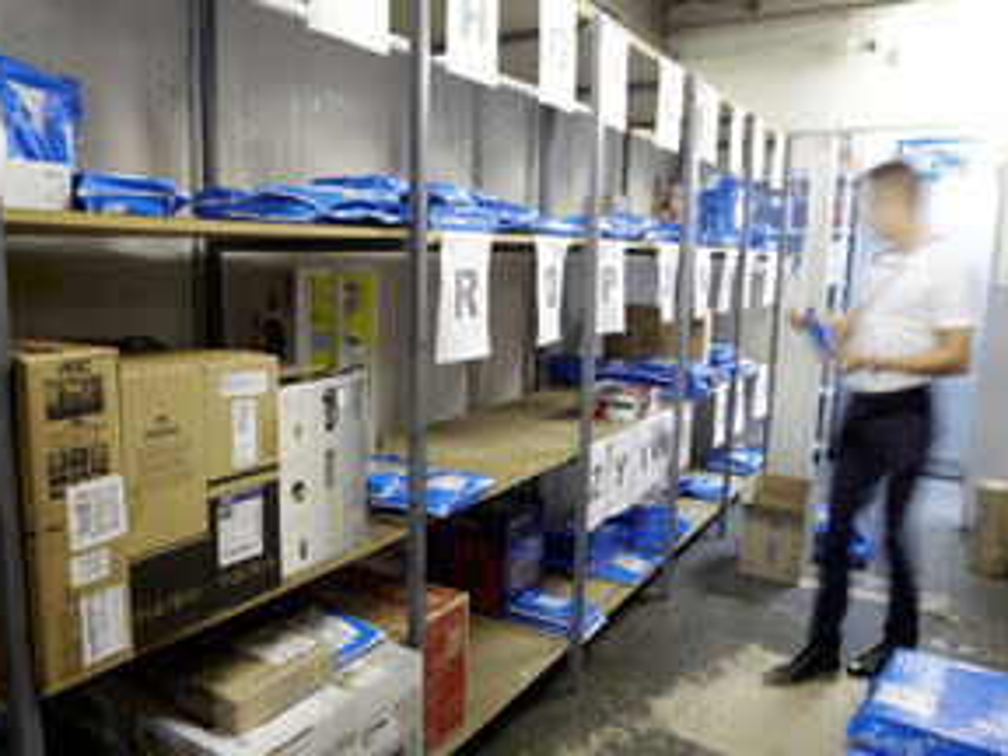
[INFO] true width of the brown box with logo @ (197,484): 26 cm
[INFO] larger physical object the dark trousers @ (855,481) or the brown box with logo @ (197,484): the dark trousers
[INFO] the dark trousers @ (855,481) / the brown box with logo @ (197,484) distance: 200 cm
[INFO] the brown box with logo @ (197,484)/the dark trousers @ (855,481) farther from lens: the dark trousers
